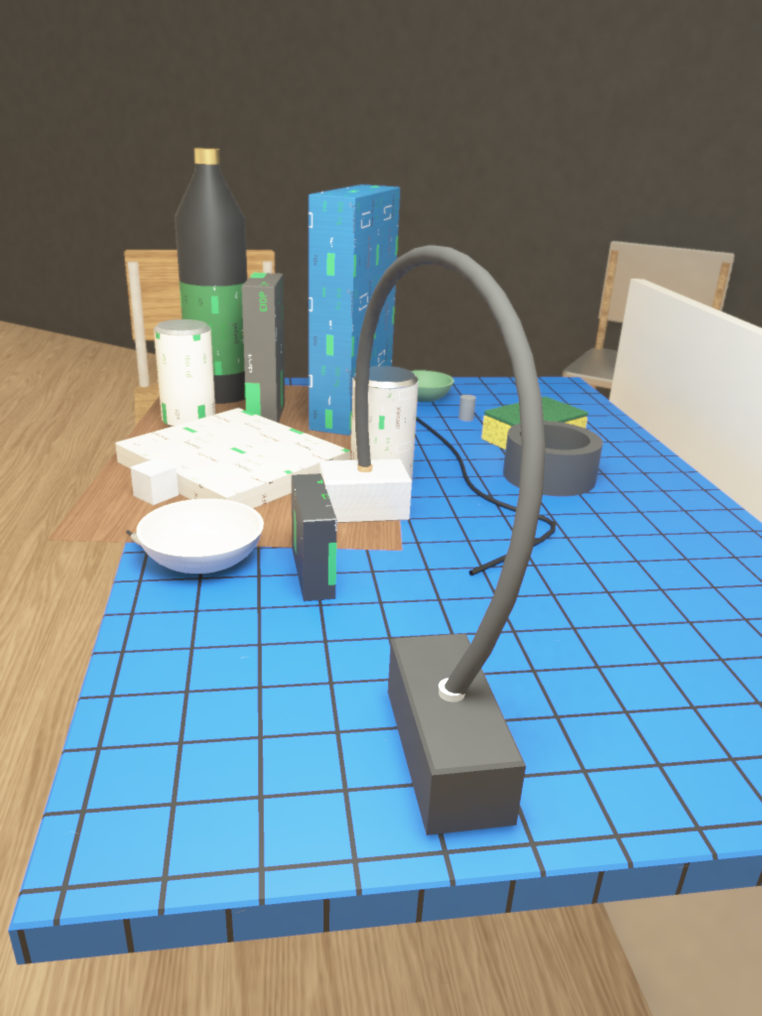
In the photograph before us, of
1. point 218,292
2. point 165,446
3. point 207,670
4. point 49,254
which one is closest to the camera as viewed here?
point 207,670

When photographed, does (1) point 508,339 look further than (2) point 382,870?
Yes

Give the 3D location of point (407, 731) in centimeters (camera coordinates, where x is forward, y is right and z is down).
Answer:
(46.7, 1.6, 13.4)

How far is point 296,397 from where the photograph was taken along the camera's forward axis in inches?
43.00

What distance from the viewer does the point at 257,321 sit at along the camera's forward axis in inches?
36.20

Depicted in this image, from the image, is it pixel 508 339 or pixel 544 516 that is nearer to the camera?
pixel 508 339

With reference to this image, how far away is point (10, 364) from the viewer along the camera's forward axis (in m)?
4.048

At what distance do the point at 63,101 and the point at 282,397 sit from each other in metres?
3.830

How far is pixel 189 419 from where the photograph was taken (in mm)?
955

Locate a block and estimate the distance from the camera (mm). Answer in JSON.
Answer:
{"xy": [154, 481], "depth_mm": 766}

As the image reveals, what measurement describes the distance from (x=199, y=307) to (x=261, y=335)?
0.125 meters

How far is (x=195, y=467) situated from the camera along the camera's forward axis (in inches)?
31.54

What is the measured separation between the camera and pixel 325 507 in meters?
0.619

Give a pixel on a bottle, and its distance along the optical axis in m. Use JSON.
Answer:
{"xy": [214, 270], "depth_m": 0.977}

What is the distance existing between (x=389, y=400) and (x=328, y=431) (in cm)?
21.9

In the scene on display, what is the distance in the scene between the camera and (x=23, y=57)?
13.134 ft

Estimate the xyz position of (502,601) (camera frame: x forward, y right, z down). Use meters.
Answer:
(0.428, 0.067, 0.051)

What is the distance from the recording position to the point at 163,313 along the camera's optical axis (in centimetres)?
228.3

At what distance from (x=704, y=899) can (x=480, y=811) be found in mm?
799
